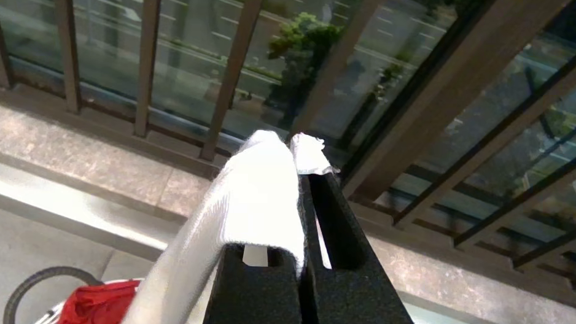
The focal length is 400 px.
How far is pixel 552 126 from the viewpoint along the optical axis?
1.932 feet

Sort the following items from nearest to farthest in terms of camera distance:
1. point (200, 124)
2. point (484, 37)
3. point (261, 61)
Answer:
point (484, 37)
point (261, 61)
point (200, 124)

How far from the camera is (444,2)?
0.499 meters

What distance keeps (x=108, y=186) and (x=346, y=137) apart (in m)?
0.437

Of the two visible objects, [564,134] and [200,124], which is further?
[200,124]

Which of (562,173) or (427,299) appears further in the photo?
(427,299)

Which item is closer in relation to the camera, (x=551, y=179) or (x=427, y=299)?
(x=551, y=179)

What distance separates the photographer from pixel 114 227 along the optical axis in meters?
0.847

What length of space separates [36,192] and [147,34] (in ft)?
1.608

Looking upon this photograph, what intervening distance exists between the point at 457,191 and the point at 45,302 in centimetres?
84.9

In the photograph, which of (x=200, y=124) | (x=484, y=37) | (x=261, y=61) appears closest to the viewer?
(x=484, y=37)

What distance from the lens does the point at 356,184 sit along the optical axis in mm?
713

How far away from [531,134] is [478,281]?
14.41 inches

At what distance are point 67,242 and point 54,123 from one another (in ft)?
1.015

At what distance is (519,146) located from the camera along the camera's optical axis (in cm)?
62.4

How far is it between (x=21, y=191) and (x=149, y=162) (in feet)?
1.062

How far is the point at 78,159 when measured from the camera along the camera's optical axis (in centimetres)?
70.1

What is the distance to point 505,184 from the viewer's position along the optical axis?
0.685m

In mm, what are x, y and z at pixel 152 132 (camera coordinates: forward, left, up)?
(726, 256, 55)

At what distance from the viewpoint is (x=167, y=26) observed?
565 mm

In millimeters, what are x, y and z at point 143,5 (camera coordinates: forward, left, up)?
(542, 205, 221)

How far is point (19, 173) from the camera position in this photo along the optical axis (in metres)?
0.733

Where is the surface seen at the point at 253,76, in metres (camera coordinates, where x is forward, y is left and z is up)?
(0.619, 0.056, 0.134)
